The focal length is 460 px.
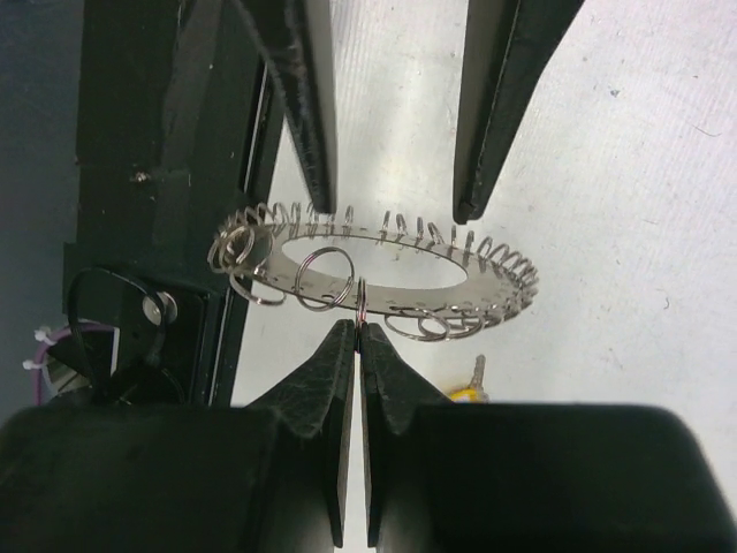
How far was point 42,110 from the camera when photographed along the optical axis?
0.35 m

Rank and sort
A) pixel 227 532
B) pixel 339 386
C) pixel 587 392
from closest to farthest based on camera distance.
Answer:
pixel 227 532 < pixel 339 386 < pixel 587 392

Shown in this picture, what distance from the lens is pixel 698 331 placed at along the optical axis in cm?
34.6

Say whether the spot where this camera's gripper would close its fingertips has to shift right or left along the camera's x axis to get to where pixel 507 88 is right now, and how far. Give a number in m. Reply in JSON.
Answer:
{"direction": "right", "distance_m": 0.030}

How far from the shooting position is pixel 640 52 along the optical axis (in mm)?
301

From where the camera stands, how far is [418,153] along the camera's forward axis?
1.086 feet

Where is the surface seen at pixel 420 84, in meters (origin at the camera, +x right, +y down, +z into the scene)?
(0.039, -0.134, 0.319)

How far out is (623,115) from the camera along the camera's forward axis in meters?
0.31

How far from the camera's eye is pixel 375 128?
329mm

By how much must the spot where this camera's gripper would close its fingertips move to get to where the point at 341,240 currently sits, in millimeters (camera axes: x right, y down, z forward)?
(-16, -46, 206)

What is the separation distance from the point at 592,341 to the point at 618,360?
0.089ft

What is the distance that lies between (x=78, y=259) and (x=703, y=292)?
496 mm

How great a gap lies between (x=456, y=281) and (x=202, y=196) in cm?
21.0

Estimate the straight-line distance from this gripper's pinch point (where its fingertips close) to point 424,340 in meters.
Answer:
0.22

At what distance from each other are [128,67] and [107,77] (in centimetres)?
1.9

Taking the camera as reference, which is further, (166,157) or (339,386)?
(166,157)

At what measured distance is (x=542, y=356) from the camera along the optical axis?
0.36 meters

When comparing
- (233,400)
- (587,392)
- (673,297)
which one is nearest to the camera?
(673,297)

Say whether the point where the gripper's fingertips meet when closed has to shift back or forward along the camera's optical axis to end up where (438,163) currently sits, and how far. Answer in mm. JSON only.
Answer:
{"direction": "forward", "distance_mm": 182}

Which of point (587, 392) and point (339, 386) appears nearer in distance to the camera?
point (339, 386)

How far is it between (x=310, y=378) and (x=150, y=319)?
1.073 feet

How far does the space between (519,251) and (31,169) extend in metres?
0.39

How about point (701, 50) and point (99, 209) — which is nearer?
point (701, 50)

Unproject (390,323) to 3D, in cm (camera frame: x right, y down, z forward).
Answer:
(2.0, 3.9, 36.7)

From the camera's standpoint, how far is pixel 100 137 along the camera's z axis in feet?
1.14

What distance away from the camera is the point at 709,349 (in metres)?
0.35

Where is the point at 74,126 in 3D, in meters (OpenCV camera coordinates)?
(-0.226, -0.115, 0.347)
